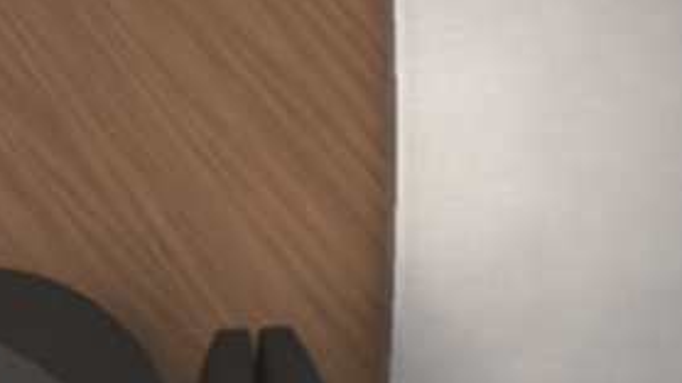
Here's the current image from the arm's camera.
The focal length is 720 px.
Operator: Depth estimate for the tray @ (673, 173), please. Answer in centimetres. Return JSON.
Robot: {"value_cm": 18.7}
Operator: So how far is the tray @ (673, 173) from the spot at pixel (40, 160) (centimetres)? Return JSON.
Robot: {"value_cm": 16.9}
Operator: Using depth, how far is the spot at pixel (619, 251) from the spot at pixel (138, 177) (centimetres)? Return JSON.
Robot: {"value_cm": 12.9}
